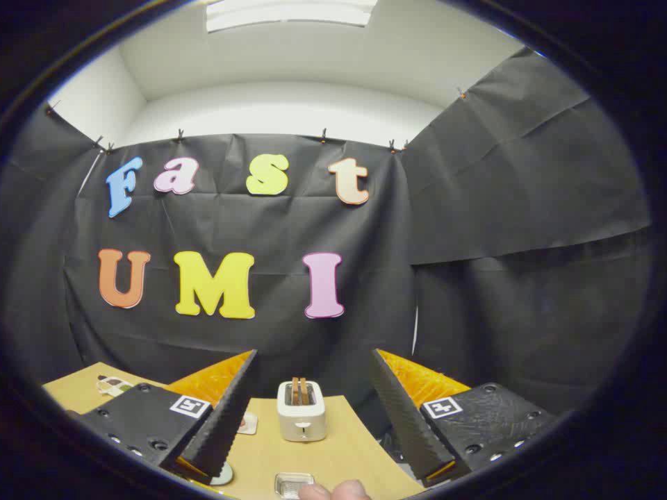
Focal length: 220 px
For the toaster seen at (301, 411) versus the spot at pixel (170, 327), closer to the camera is the toaster seen at (301, 411).
Measured from the camera, the wall seen at (494, 278) is 20.3 inches away.
Seen from the camera, the spot at pixel (332, 179) lies at a depth of 40.2 inches.
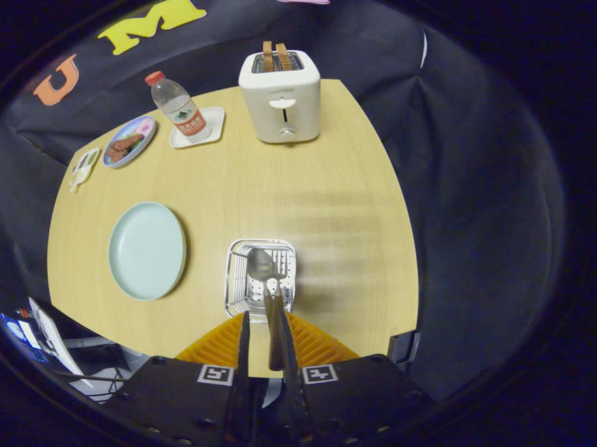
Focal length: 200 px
For the small tray seen at (215, 121) versus the empty plate seen at (147, 250), closer to the camera is the empty plate.
Measured from the camera, the wooden table seen at (298, 198) is 13.6 inches away.
Seen from the camera, the toaster seen at (281, 97) lies at a depth of 9.4 inches.
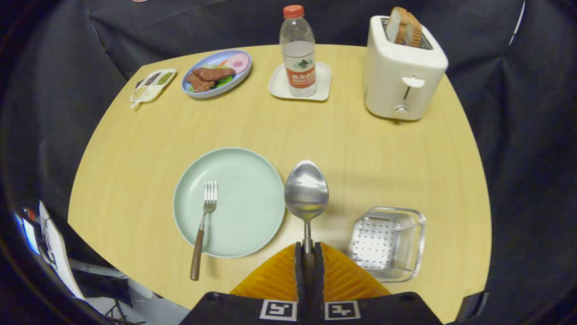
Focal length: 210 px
For the small divided dish seen at (152, 84) versus the white toaster seen at (403, 76), closer to the camera is the white toaster.
Measured from the camera, the fork seen at (204, 227) is 12.1 inches away.
Seen from the camera, the table seen at (348, 141) lies at a depth of 14.8 inches.
